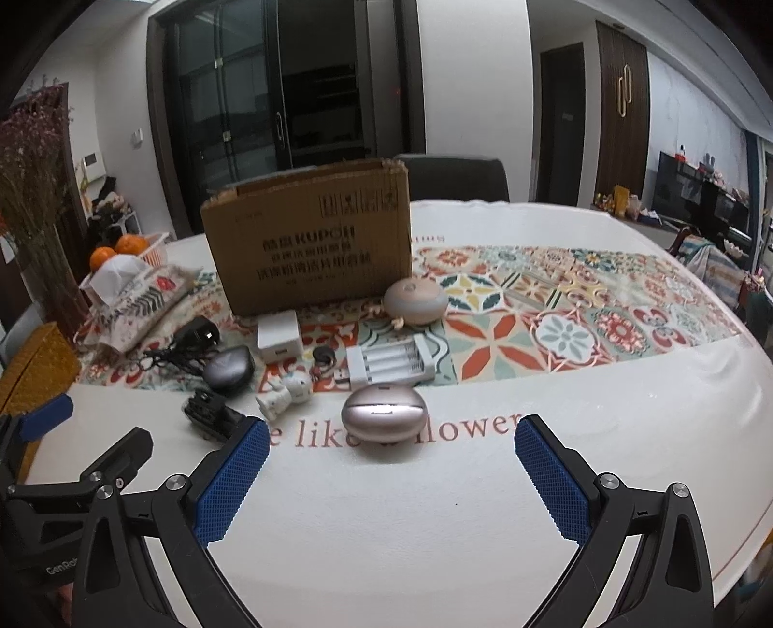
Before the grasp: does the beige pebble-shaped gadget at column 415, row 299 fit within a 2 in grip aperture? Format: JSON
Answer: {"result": false}
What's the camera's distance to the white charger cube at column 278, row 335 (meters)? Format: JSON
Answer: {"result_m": 0.285}
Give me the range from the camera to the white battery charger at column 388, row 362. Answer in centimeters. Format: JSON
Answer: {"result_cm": 26.8}
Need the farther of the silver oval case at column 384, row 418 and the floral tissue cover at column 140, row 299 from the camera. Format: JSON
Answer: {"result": "floral tissue cover"}
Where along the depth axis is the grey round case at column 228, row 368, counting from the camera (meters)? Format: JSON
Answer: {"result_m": 0.245}
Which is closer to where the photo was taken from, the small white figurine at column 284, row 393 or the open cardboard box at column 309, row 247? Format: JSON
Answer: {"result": "small white figurine"}
